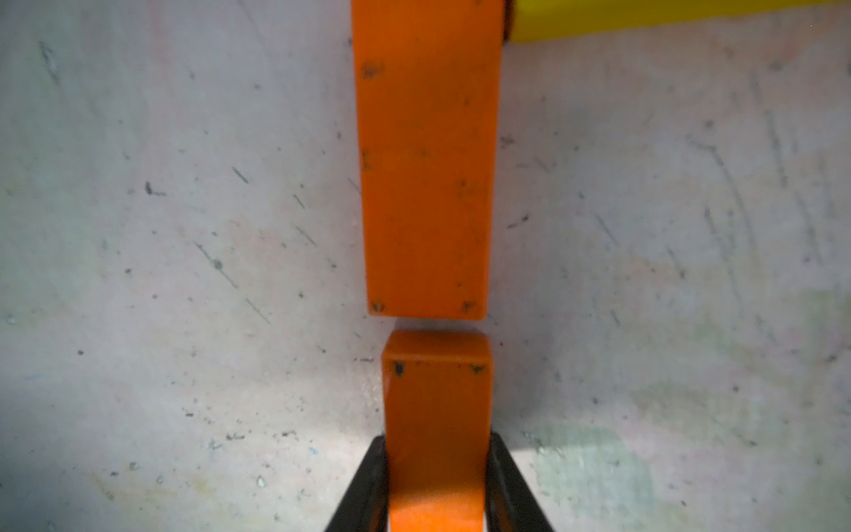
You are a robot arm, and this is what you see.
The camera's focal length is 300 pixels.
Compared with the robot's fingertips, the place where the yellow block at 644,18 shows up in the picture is higher.
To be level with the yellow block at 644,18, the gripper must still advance 15 mm.
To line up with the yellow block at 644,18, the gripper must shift right.
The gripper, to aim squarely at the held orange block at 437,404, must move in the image up.
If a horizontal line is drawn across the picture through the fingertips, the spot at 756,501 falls below it.
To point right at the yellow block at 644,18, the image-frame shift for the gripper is up.
